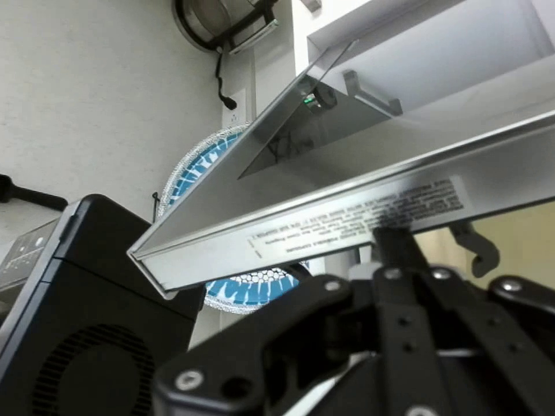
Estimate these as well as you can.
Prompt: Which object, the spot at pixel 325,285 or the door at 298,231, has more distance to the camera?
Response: The door at 298,231

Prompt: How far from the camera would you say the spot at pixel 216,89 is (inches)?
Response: 46.5 in

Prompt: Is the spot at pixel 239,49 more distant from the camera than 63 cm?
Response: Yes

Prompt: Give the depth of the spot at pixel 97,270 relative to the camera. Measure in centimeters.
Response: 41.7 cm

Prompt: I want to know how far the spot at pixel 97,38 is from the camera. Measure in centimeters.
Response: 91.3 cm

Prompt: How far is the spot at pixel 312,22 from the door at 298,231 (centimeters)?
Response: 43.2 cm

